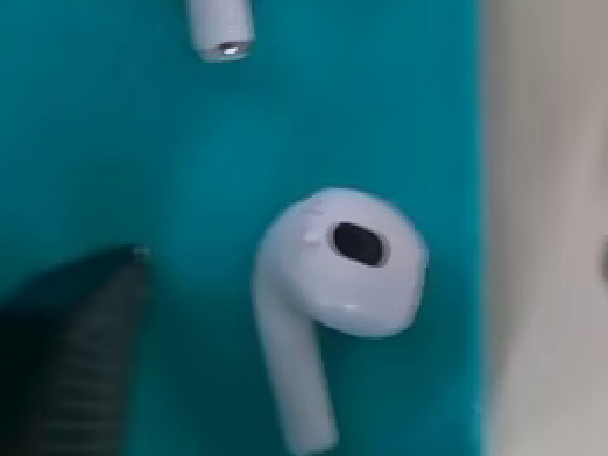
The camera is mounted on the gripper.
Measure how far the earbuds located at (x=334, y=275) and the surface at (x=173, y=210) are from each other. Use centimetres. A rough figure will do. about 2 centimetres
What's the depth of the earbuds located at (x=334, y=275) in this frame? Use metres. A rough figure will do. about 0.11 metres
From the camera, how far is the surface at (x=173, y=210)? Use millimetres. about 111 millimetres
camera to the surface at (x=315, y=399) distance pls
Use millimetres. about 115 millimetres
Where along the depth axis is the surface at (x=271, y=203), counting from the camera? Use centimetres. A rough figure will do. about 11 centimetres
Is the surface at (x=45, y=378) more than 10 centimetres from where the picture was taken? no
